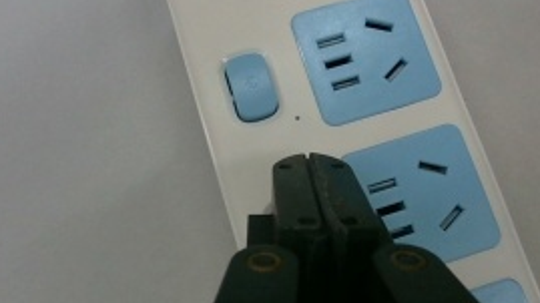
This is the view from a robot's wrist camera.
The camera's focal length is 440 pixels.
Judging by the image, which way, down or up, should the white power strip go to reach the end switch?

Down.

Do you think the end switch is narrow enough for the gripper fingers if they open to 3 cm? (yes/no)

Yes.

